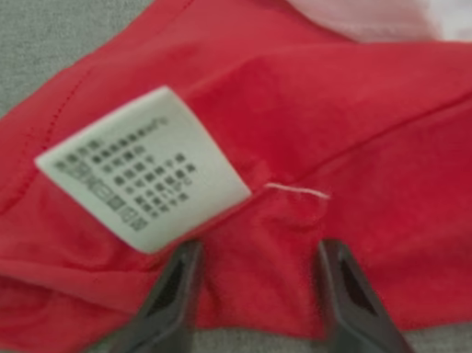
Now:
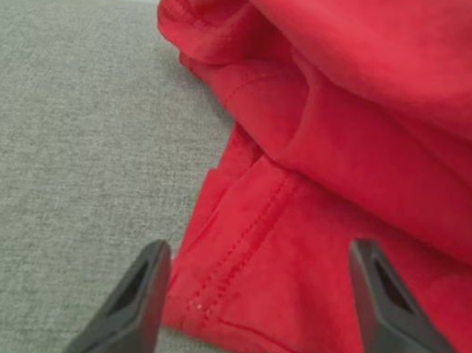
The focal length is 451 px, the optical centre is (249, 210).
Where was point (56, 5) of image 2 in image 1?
out of view
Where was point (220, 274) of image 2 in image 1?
moved
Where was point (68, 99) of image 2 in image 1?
[20, 29]
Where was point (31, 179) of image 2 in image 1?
out of view
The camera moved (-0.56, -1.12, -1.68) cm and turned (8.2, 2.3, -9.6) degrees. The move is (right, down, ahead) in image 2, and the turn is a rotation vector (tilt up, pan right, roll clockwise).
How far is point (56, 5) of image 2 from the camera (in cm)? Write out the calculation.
Match in image 1: out of view, so can't triangulate
Depth by eye: about 26.4 cm
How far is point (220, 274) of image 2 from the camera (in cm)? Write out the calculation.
Match in image 1: it moved, so can't triangulate
Depth by eye: about 12.9 cm
